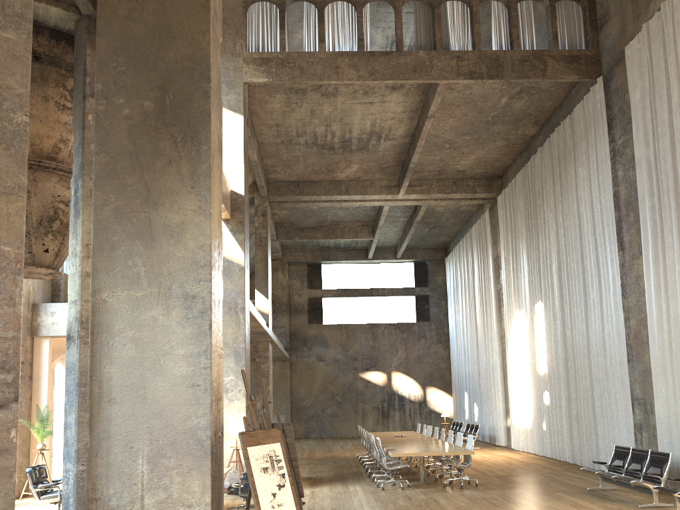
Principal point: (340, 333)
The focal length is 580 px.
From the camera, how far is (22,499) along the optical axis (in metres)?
11.7

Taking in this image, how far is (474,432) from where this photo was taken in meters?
20.8

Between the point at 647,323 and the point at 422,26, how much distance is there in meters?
8.24

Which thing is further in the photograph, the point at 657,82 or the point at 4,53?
the point at 657,82

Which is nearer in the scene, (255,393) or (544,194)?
(544,194)

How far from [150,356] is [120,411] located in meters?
0.54

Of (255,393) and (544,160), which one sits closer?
(544,160)

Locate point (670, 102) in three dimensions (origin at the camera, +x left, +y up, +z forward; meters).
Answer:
(-5.83, 4.08, 10.30)

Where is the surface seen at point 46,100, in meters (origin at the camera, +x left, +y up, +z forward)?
(3.64, 2.90, 7.25)

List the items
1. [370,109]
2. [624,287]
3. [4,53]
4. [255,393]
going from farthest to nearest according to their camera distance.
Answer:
1. [255,393]
2. [370,109]
3. [624,287]
4. [4,53]

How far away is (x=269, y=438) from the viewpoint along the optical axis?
5555 millimetres

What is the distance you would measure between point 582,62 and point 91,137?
36.6 ft

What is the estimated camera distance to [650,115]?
10.8m

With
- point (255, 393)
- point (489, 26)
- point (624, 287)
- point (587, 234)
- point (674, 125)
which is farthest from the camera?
point (255, 393)

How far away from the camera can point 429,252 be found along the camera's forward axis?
96.4ft

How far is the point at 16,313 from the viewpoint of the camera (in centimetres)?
467

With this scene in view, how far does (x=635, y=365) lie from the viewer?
11.9m

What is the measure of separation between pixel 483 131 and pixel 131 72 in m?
13.2

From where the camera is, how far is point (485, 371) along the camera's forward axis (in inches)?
882

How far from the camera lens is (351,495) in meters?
11.1

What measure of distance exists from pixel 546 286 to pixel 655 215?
210 inches

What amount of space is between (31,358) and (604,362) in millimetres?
12364

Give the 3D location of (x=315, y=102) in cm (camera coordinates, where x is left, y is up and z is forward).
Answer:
(62, 590, 1488)
